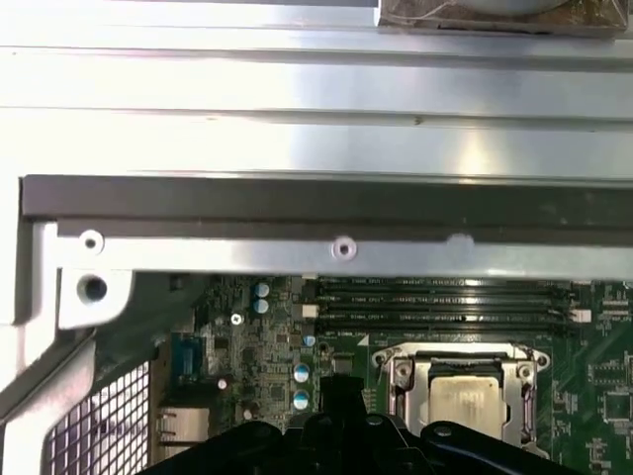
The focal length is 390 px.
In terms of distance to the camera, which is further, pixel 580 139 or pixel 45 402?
pixel 580 139

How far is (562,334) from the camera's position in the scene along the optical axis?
22.3cm

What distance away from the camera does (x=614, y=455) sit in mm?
224

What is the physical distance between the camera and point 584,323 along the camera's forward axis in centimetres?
20.9

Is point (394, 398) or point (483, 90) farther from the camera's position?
point (483, 90)

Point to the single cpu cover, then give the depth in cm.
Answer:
(465, 404), 21.6 cm

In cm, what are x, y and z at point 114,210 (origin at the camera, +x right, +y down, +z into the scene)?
(-3.9, -0.6, 7.7)

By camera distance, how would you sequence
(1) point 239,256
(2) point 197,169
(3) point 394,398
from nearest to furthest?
1. (1) point 239,256
2. (3) point 394,398
3. (2) point 197,169

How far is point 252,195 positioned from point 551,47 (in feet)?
0.900

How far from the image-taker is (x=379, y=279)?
225mm

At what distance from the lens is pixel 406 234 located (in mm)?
77

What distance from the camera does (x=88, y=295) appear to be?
0.264 ft

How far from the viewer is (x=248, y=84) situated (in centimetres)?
25.3

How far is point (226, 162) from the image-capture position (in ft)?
0.826

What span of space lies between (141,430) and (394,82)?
24.5 cm

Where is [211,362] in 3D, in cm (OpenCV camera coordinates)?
(-5.9, 6.9, 22.3)

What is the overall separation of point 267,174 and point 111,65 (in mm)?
123

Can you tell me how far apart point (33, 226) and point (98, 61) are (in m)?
0.222
